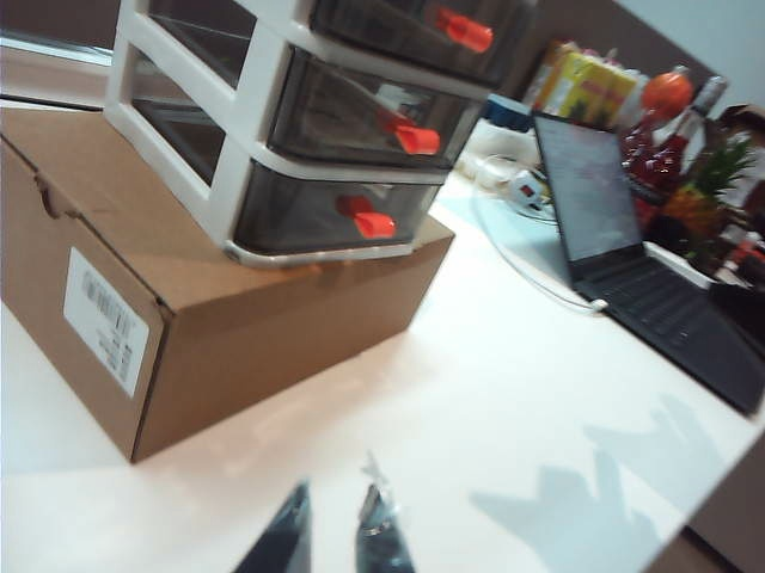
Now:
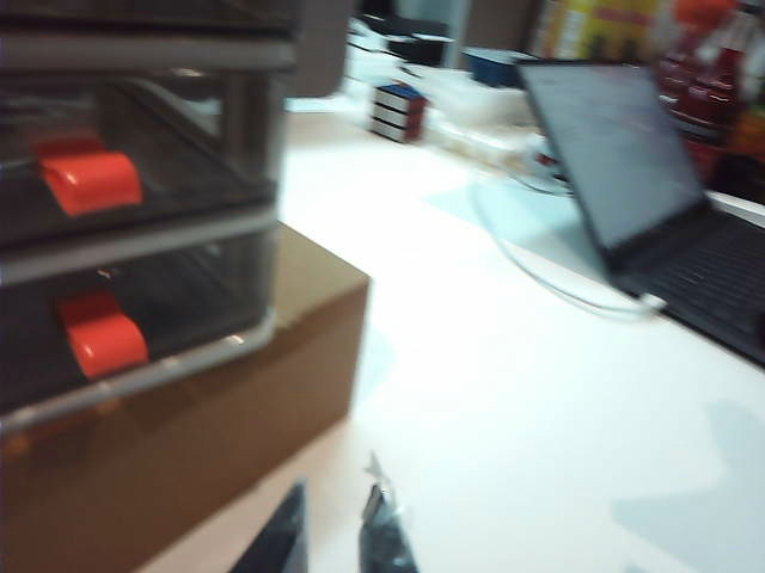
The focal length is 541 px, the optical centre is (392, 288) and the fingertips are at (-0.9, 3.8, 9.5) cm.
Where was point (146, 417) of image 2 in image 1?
[357, 276]
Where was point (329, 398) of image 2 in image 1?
[408, 308]
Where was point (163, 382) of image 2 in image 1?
[369, 258]
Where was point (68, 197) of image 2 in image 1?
[412, 146]
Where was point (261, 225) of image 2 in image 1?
[440, 181]
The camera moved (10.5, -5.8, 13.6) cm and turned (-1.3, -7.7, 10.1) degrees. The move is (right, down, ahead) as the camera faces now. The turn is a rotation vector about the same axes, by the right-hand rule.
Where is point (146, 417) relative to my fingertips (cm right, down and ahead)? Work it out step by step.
Match in image 1: (357, 276)
Lens distortion: small
Without the rotation = (357, 276) rotated by (1.3, 7.7, -10.1) degrees = (427, 264)
Parallax in x = 427 − 146 = 281 px
Pixels from centre = 427 − 392 = 35 px
Depth = (focal length × move right − pixels from centre × move ahead) ÷ parallax = (541 × 10.5 − 35 × 13.6) ÷ 281 = (5680.5 − 476) ÷ 281 = 5204.5 ÷ 281 = 18.5 cm
Right of the camera = (x − centre x) × depth ÷ focal length = (146 − 392) × 18.5 ÷ 541 = -8.4 cm
Down from the camera = (y − centre y) × depth ÷ focal length = (417 − 288) × 18.5 ÷ 541 = 4.4 cm
From the fingertips = (right, down, depth) − fingertips = (-8.4, 4.4, 18.5) − (-0.9, 3.8, 9.5) = (-7.5, 0.6, 9.0) cm
Between the fingers? no
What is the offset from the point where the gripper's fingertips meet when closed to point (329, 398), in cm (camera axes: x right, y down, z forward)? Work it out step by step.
Match in image 1: (408, 308)
Lens distortion: small
Without the rotation = (408, 308) rotated by (1.3, 7.7, -10.1) degrees = (483, 286)
Parallax in x = 483 − 329 = 154 px
Pixels from centre = 483 − 392 = 91 px
Depth = (focal length × move right − pixels from centre × move ahead) ÷ parallax = (541 × 10.5 − 91 × 13.6) ÷ 154 = (5680.5 − 1237.6) ÷ 154 = 4442.9 ÷ 154 = 28.8 cm
Right of the camera = (x − centre x) × depth ÷ focal length = (329 − 392) × 28.8 ÷ 541 = -3.4 cm
Down from the camera = (y − centre y) × depth ÷ focal length = (398 − 288) × 28.8 ÷ 541 = 5.9 cm
From the fingertips = (right, down, depth) − fingertips = (-3.4, 5.9, 28.8) − (-0.9, 3.8, 9.5) = (-2.5, 2.1, 19.3) cm
Between the fingers? no
